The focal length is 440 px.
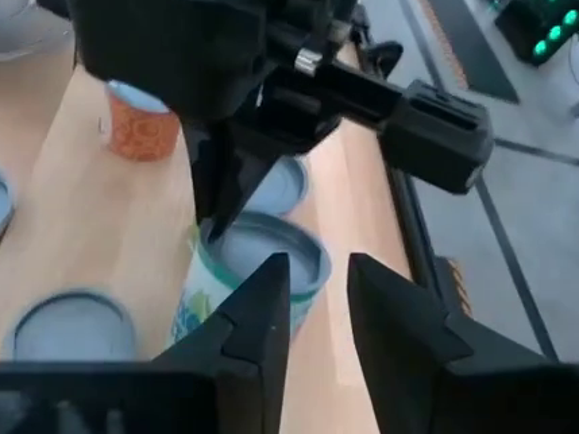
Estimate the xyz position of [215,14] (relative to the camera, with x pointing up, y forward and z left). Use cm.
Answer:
(4.6, 9.7, 1.7)

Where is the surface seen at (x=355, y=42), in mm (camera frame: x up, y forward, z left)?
(256, 639, -96)

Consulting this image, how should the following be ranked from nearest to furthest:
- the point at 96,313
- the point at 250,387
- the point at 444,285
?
the point at 250,387 < the point at 96,313 < the point at 444,285

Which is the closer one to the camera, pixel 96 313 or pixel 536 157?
pixel 96 313

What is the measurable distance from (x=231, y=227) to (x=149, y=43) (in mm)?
138

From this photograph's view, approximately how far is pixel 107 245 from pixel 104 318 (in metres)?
0.068

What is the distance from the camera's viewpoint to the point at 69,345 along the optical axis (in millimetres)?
234

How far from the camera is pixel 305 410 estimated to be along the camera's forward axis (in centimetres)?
33.5

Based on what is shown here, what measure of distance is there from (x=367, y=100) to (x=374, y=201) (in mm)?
348

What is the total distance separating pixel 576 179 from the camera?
258.9 centimetres

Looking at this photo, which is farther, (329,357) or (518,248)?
(518,248)

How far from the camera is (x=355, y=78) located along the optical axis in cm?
15.8

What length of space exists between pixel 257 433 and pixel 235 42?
8.2 centimetres

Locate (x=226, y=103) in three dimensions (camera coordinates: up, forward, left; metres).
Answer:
(0.030, 0.113, 0.017)

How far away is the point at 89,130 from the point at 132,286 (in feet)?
0.464

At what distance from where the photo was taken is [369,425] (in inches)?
13.74

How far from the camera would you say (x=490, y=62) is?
3.068 metres

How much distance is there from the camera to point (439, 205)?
77.62 inches

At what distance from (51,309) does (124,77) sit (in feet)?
0.586

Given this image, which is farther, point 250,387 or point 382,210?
point 382,210

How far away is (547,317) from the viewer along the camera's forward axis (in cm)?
184.0

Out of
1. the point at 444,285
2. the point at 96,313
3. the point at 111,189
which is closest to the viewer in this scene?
the point at 96,313

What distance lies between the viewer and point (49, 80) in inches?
16.32
